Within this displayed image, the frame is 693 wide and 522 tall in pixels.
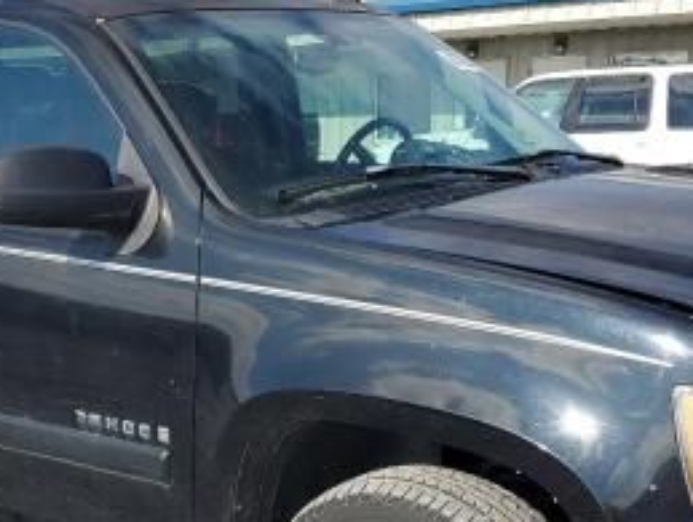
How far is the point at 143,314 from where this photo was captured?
328 cm

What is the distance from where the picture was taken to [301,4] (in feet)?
14.2

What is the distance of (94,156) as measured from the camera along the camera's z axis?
10.7 feet

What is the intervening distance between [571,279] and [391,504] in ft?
1.97

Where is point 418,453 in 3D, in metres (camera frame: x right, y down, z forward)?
(0.17, 0.44, 3.08)

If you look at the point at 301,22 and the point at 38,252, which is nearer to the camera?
the point at 38,252

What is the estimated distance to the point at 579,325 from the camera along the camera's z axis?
266cm

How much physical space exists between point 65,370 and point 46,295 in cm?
20

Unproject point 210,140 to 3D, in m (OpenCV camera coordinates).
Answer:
(-0.34, -0.30, 3.43)

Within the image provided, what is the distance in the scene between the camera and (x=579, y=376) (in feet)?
8.67

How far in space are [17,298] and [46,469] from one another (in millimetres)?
457

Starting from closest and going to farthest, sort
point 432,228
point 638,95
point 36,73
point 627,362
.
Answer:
point 627,362 < point 432,228 < point 36,73 < point 638,95

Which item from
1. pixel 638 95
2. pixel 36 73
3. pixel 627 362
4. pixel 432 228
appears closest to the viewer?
pixel 627 362

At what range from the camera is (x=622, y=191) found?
3620 mm

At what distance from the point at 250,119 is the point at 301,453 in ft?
3.06

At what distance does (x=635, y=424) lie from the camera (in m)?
2.58

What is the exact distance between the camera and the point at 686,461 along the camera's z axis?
8.30 ft

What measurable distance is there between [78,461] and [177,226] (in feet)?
2.24

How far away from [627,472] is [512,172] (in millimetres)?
1385

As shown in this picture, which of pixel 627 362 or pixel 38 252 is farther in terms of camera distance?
pixel 38 252

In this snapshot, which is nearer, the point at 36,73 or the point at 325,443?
the point at 325,443

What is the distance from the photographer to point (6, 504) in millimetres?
3701

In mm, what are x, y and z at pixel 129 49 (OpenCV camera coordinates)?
(-566, -547, 3598)
